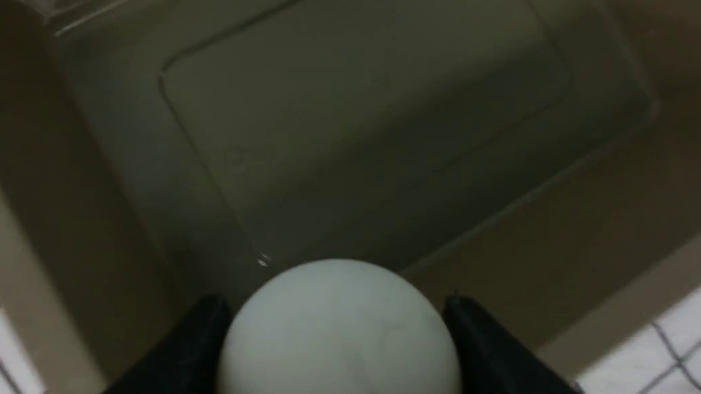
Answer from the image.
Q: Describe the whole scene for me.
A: The camera looks down into a dim, olive-brown bin with nothing visible on its floor. At the bottom edge, a pale rounded object sits between two dark gripper fingers. Parts of a white surface with dark grid lines show outside the bin in the lower corners.
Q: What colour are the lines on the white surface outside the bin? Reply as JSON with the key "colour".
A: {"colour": "black"}
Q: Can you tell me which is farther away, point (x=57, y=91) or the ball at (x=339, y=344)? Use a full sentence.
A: Of point (x=57, y=91) and the ball at (x=339, y=344), the one with the larger depth is point (x=57, y=91).
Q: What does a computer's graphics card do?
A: It produces the images that a computer shows on its screen.
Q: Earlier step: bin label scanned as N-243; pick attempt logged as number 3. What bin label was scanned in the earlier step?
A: N-243
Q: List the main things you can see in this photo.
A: Pale rounded object, dark gripper fingers, bin, tiled surface
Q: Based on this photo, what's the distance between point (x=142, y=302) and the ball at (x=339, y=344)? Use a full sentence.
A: In the real scene, point (x=142, y=302) and the ball at (x=339, y=344) are separated by 5.5 inches, point to point.
